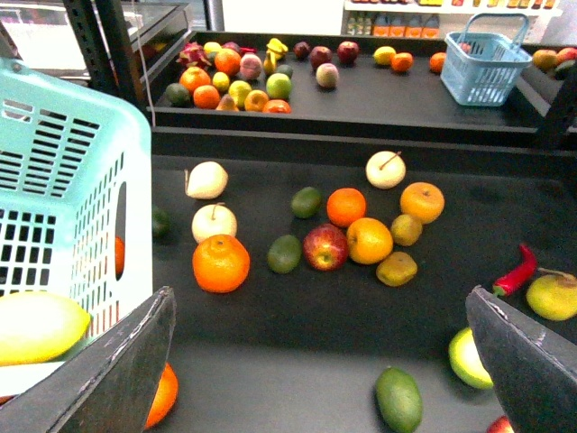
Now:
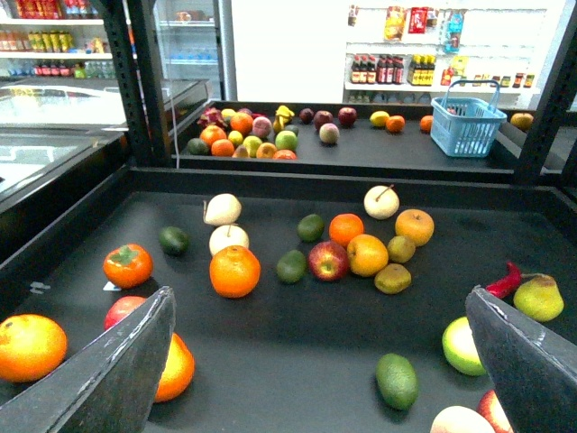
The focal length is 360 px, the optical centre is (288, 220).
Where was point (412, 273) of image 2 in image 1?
[418, 261]
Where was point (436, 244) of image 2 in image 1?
[445, 220]
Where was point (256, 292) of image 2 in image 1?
[246, 285]
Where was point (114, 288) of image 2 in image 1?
hidden
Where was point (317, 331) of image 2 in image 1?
[313, 333]
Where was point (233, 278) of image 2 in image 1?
[219, 273]
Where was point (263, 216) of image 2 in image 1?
[253, 184]
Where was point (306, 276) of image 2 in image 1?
[301, 265]
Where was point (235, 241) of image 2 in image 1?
[221, 226]
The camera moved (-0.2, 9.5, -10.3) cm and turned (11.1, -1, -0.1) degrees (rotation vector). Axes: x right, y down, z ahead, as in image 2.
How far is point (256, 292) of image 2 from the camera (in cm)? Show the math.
Match in image 1: (246, 285)
Lens distortion: small
Without the rotation = (246, 285) rotated by (-11.1, 1, 0.1) degrees = (250, 360)
Shift in y = 360 − 292 = 68 px
Pixels from centre = 360 − 220 = 140 px
Depth = (focal length × move down − pixels from centre × move ahead) / shift = (360 × 9.5 − 140 × (-10.3)) / 68 = (3420 − (-1442)) / 68 = 4862 / 68 = 71.5 cm
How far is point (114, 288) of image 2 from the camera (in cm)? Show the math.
Match in image 1: hidden, so can't triangulate
Depth ≈ 72.5 cm
